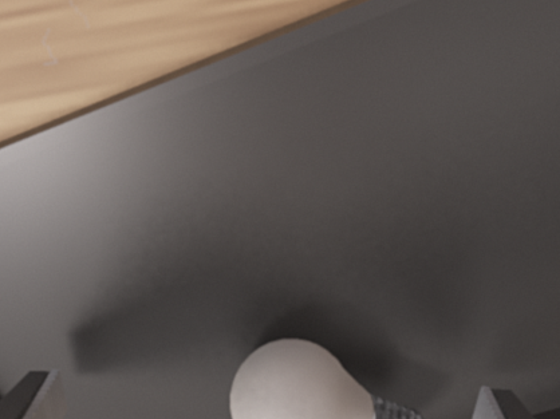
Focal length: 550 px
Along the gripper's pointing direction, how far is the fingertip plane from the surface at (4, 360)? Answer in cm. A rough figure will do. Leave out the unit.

1

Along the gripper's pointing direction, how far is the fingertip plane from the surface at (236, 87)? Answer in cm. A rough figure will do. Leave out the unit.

1

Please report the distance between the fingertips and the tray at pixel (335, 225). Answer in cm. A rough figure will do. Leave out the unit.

4

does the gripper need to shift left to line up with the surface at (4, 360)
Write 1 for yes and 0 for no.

1

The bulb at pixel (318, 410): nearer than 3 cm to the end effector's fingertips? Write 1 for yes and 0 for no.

1

